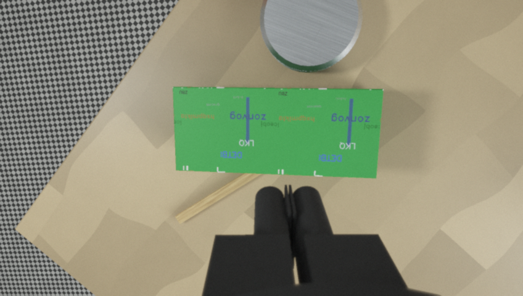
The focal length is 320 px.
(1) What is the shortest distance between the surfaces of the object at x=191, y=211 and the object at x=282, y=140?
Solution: 0.7 centimetres
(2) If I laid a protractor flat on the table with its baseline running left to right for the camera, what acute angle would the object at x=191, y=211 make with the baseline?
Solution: 33°
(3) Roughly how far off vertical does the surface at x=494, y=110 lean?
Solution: 90°
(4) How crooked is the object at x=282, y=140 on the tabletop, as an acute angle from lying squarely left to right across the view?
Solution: 1°
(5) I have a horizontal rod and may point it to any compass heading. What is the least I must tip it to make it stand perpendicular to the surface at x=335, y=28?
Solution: 90°
